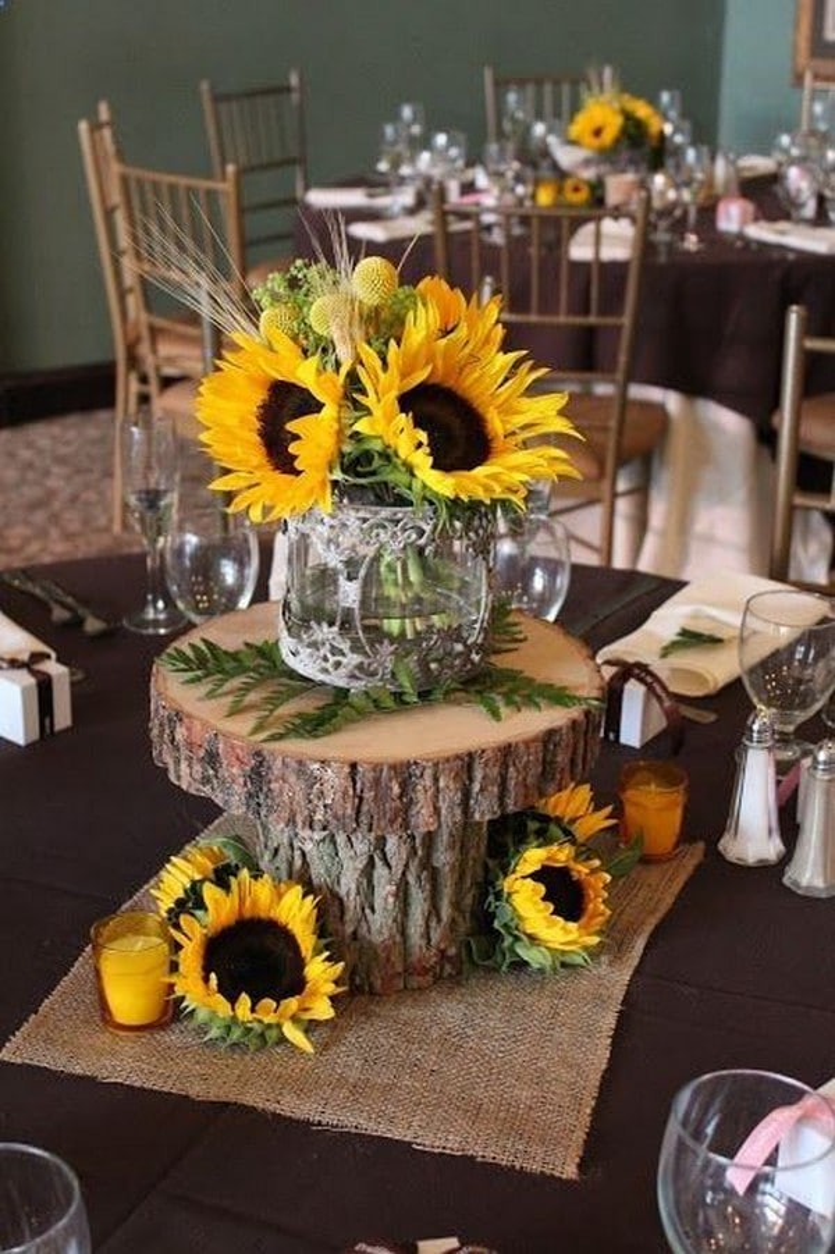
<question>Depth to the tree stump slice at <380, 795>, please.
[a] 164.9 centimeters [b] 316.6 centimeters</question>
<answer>[a] 164.9 centimeters</answer>
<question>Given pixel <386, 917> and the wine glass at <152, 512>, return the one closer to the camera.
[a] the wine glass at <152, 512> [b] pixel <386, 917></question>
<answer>[b] pixel <386, 917></answer>
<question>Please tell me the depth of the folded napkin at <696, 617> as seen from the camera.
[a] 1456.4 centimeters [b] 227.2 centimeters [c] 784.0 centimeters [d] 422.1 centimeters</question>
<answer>[b] 227.2 centimeters</answer>
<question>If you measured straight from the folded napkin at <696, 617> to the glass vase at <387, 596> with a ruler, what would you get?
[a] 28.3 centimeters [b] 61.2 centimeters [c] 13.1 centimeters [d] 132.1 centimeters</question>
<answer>[b] 61.2 centimeters</answer>
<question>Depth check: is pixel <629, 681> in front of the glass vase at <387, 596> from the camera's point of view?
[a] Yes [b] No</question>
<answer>[b] No</answer>
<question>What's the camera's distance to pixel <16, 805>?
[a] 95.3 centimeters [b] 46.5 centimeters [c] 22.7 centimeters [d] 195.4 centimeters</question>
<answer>[d] 195.4 centimeters</answer>
